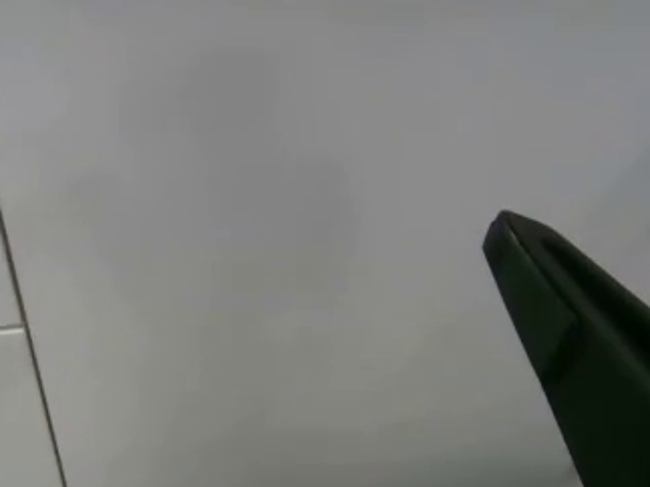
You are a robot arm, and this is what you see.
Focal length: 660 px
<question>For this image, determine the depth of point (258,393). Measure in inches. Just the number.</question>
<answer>15.7</answer>
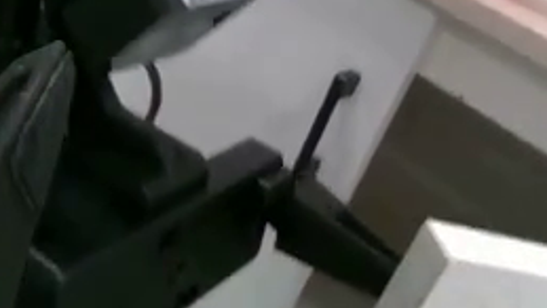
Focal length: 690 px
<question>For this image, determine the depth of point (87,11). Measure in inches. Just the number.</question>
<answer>7.4</answer>
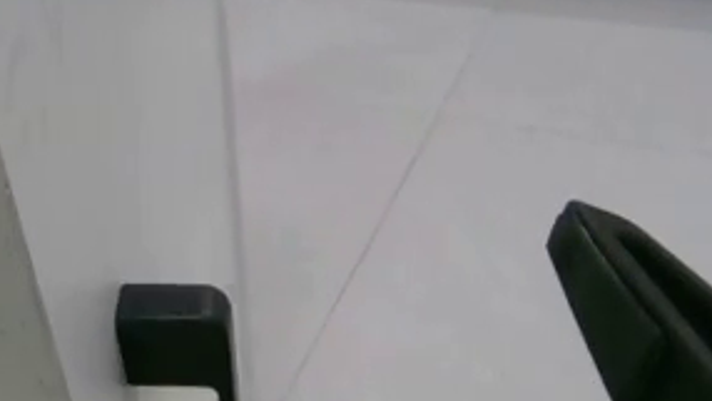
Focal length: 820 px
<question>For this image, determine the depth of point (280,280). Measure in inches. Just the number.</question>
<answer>43.9</answer>
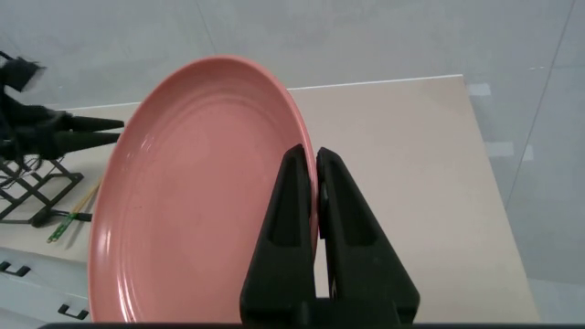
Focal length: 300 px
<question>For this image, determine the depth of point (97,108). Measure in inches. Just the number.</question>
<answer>44.1</answer>
